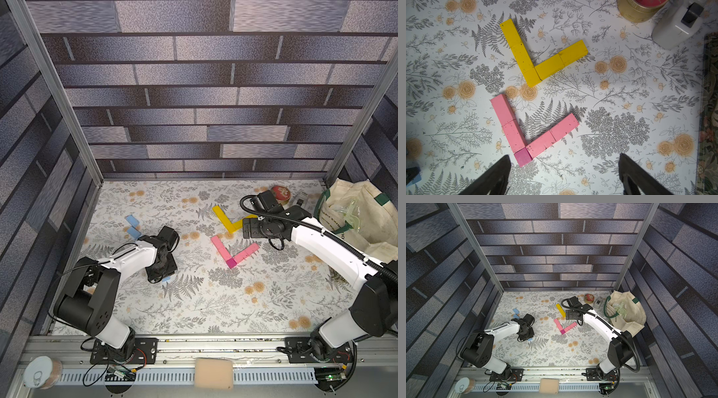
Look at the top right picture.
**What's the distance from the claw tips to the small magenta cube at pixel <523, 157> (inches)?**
The fingertips are 7.0 in from the small magenta cube at pixel <523, 157>.

